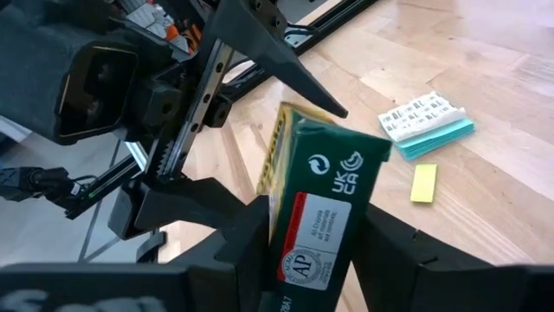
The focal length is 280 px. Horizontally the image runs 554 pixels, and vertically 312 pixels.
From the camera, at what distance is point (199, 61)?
162 mm

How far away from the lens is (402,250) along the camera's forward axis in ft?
0.21

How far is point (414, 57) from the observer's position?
16.60 inches

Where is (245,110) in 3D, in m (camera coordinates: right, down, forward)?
(-0.068, -0.097, 0.582)

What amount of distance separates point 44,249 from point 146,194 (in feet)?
10.95

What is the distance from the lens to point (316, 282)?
0.09 meters

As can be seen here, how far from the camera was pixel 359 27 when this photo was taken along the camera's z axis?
56.4cm

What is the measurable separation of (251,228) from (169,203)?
10.5 centimetres

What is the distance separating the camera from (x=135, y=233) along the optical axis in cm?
16.9

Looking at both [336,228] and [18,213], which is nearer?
[336,228]

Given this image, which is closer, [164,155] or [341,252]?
[341,252]

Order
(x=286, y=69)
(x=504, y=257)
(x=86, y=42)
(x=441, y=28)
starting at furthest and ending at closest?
(x=441, y=28) > (x=504, y=257) > (x=286, y=69) > (x=86, y=42)

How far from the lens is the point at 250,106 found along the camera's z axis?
0.58 meters

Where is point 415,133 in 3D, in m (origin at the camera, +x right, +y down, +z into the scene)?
(0.155, -0.027, 0.313)

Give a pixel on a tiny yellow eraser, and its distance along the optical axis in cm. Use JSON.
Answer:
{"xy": [425, 184], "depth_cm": 28.2}

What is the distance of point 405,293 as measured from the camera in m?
0.06

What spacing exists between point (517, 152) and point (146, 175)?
1.053 feet

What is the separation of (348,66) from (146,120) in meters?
0.42
